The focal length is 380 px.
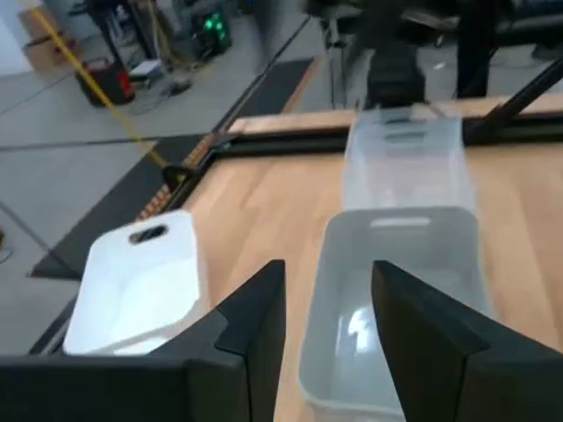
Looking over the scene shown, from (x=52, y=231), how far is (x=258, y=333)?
2.599 meters

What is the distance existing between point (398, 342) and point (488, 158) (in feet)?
1.974

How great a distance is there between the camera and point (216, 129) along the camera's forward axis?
2.741 m

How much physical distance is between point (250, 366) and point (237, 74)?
3.988m

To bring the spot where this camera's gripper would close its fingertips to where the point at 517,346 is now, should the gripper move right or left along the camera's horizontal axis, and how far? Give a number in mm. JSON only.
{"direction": "right", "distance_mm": 24}

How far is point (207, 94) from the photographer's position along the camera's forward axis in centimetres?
352.2

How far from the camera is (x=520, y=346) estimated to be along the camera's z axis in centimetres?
5.9

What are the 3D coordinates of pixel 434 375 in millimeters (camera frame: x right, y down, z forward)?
(28, 30, 68)

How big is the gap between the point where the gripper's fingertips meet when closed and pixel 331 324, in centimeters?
26.3

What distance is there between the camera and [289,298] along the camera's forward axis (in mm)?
468

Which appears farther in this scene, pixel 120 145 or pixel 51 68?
pixel 51 68

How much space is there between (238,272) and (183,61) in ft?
14.148

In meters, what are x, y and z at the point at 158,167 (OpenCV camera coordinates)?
(-0.826, -0.296, 2.598)

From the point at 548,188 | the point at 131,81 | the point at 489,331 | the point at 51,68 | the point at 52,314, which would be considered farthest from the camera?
the point at 51,68

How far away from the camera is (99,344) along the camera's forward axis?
15.34 inches

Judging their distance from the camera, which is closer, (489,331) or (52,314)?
(489,331)

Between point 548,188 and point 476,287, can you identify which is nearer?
point 476,287

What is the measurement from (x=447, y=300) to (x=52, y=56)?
643.7cm

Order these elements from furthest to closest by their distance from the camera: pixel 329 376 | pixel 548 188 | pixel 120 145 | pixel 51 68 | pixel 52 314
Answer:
pixel 51 68 → pixel 120 145 → pixel 52 314 → pixel 548 188 → pixel 329 376

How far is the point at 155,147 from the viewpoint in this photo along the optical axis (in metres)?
2.878

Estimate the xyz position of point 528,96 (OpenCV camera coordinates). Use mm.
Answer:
(377, -174, 563)

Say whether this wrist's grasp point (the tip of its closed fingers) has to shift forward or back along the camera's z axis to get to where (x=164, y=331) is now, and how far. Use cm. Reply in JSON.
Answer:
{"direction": "forward", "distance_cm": 27.3}

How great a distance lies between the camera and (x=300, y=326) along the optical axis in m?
0.430

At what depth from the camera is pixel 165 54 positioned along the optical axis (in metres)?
4.195

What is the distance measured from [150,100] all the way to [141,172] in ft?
4.832

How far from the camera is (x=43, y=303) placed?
1.799 metres

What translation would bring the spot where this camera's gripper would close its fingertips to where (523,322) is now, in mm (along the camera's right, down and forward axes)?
(231, 93, 263)
